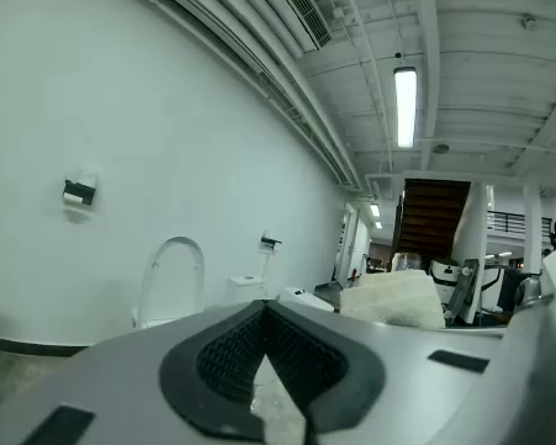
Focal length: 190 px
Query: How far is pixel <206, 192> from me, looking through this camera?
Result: 1.39 metres.
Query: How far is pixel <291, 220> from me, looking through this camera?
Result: 2.49 metres.
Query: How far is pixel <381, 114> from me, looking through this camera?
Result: 2.00 metres.
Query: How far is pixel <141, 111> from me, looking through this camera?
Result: 0.88 metres.
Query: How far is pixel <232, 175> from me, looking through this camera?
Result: 1.59 metres.
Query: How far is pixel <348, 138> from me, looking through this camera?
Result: 2.73 metres.
